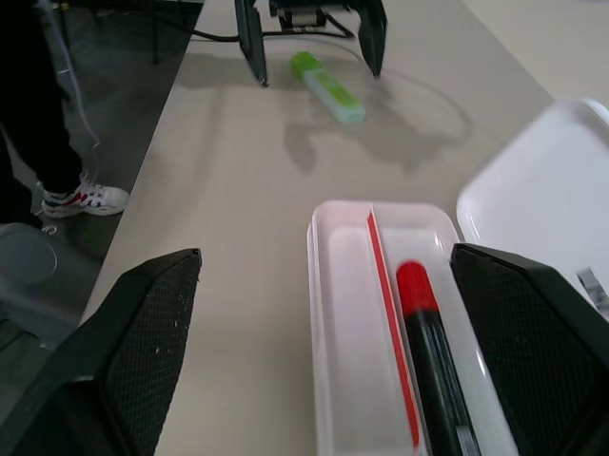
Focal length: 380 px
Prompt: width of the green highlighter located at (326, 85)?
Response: 2.5 centimeters, roughly.

